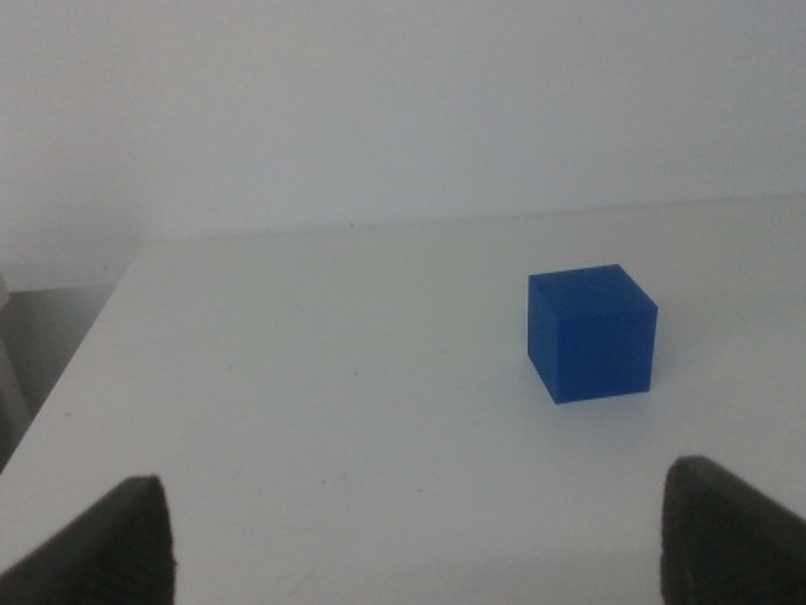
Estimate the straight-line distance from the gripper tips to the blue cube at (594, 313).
~29.0 cm
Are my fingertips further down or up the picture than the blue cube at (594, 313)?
down
